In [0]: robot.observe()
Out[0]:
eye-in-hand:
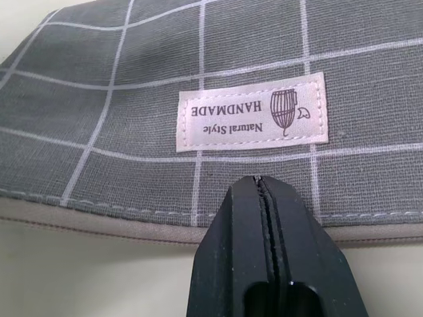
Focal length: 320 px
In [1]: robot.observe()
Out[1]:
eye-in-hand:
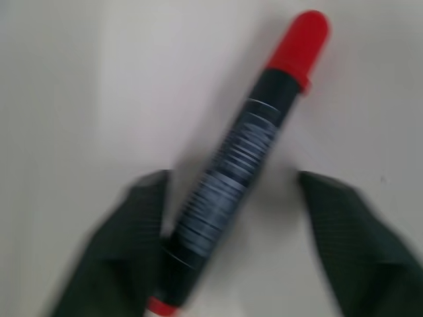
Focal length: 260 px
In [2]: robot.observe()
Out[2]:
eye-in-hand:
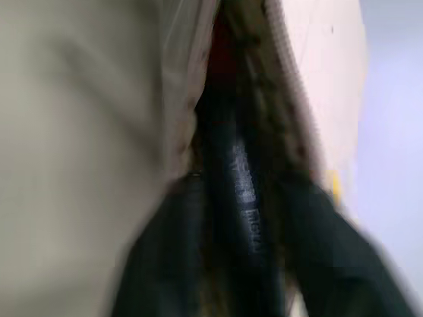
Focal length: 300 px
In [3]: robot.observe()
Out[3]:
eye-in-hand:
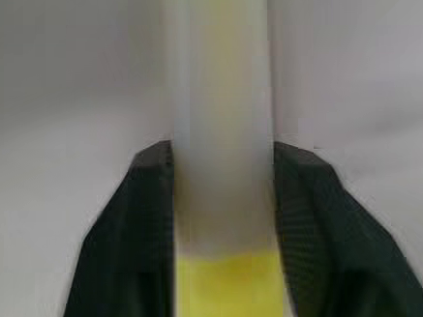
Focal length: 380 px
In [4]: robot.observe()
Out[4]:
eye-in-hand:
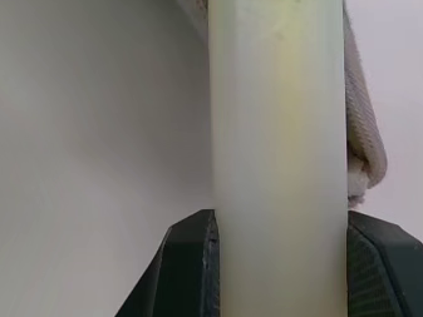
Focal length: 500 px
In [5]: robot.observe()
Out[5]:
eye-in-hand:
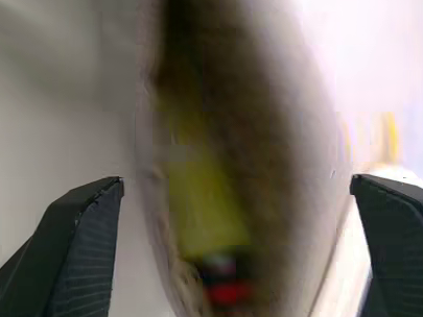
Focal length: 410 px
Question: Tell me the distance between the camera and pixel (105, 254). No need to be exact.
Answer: 9 cm

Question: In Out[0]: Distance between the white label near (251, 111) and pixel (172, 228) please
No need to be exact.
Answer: 5 cm

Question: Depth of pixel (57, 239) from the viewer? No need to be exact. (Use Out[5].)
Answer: 7 cm

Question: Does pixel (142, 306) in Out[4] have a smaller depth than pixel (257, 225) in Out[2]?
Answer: yep

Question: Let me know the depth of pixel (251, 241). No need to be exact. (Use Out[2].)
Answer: 9 cm

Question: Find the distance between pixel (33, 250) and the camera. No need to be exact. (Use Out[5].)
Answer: 7 cm

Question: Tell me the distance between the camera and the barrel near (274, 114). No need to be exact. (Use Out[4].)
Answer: 9 cm

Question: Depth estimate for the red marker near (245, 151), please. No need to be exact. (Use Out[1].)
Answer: 9 cm

